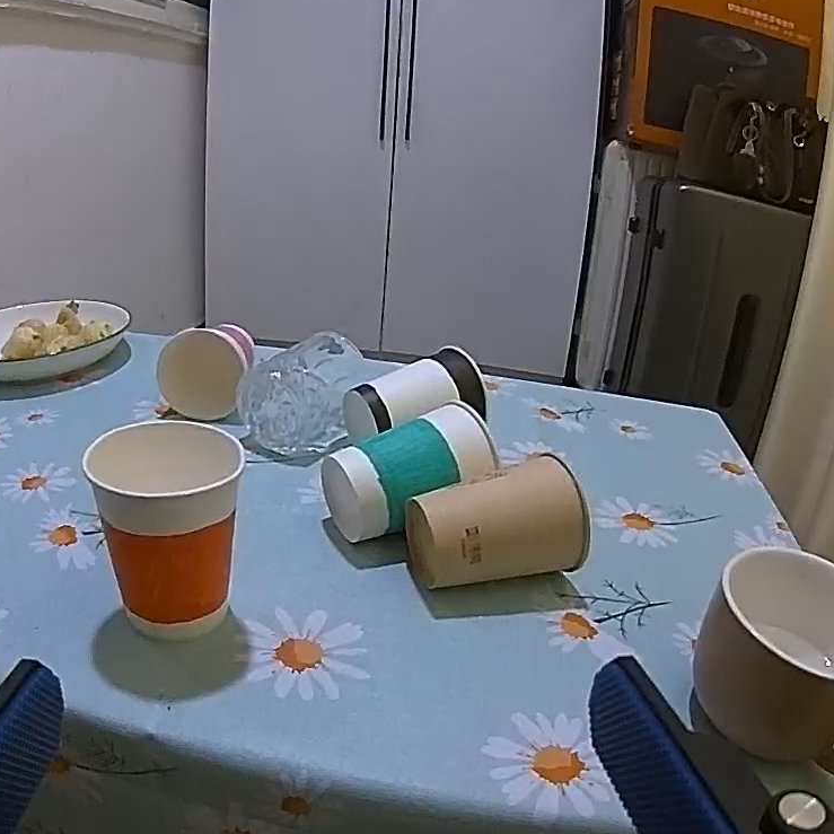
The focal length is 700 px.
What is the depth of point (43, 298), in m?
1.21
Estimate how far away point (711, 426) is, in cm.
60.2
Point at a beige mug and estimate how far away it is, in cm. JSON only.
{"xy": [783, 667], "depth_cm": 22.8}
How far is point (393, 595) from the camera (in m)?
0.37
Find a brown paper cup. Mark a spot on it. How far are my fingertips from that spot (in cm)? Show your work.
Where the fingertips would meet: at (326, 673), depth ≈ 12.9 cm
Brown paper cup: at (514, 524), depth ≈ 35.4 cm
Ahead = object depth - fingertip depth = 35.4 - 12.9 = 22.5 cm
Right of the fingertips ≈ 10.0 cm
Down from the fingertips ≈ -1.5 cm
Total distance = √(ahead² + right² + down²) = √(22.5² + 10.0² + (-1.5)²) = 24.7 cm
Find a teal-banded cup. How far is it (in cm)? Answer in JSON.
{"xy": [445, 448], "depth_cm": 40.0}
